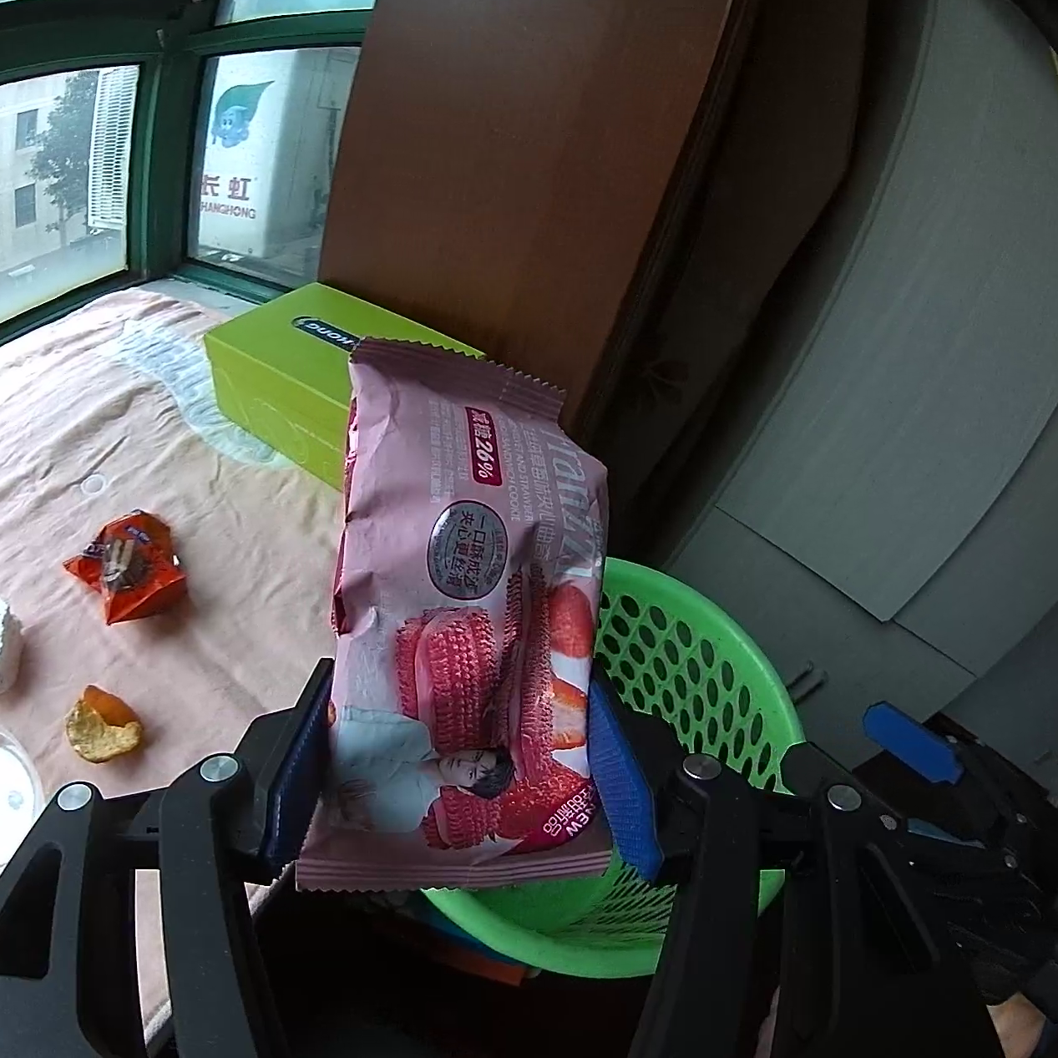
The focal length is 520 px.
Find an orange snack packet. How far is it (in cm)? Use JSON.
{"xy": [130, 562], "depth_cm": 27.8}
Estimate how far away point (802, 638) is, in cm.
69.3
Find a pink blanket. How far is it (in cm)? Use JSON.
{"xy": [28, 441], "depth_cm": 36.6}
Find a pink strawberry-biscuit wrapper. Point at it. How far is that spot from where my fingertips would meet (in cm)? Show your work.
Where the fingertips would meet: at (455, 675), depth ≈ 13.1 cm
Pink strawberry-biscuit wrapper: at (473, 535), depth ≈ 10.6 cm
Ahead = object depth - fingertip depth = 10.6 - 13.1 = -2.5 cm
Right of the fingertips ≈ 0.4 cm
Down from the fingertips ≈ -3.6 cm
Straight-line distance = √(ahead² + right² + down²) = √((-2.5)² + 0.4² + (-3.6)²) = 4.4 cm
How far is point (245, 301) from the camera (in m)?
0.648
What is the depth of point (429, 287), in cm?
42.7
